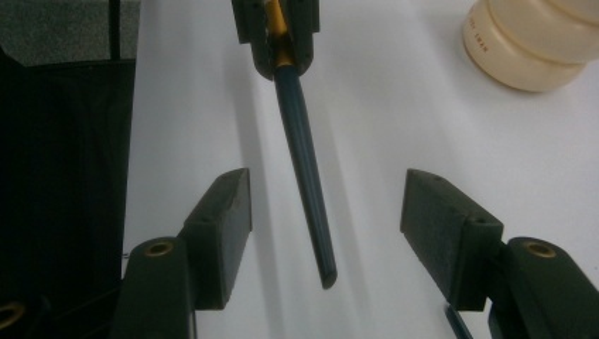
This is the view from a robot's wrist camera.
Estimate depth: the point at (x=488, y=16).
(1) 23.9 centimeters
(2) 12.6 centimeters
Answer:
1
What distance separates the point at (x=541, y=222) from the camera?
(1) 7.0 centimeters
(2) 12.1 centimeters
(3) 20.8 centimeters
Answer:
3
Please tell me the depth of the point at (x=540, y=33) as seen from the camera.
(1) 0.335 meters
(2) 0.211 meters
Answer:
2
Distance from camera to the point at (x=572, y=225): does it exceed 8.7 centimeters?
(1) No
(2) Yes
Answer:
2
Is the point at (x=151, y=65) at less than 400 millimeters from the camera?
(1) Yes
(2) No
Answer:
1
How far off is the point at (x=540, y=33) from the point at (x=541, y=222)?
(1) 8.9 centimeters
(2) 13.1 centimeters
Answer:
2
